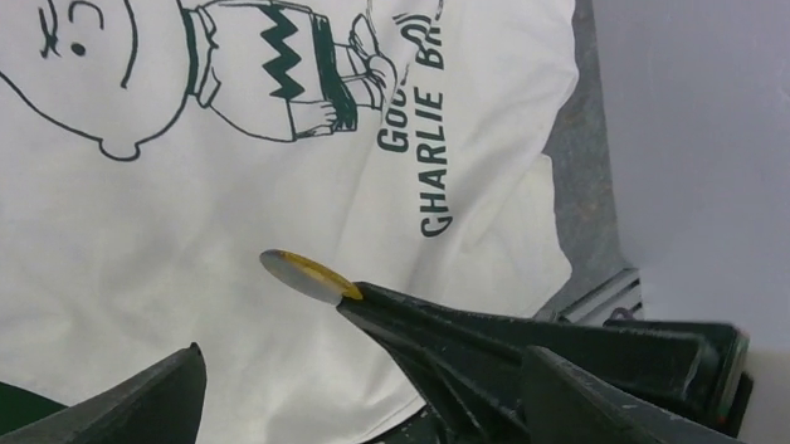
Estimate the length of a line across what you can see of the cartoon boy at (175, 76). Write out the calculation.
Real size ≈ 20.1 cm
Edge pixels: (0, 76), (395, 76)
Size in pixels = 395 − 0 = 395 px
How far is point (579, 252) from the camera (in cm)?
55.1
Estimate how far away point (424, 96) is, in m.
0.38
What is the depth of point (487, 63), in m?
0.42
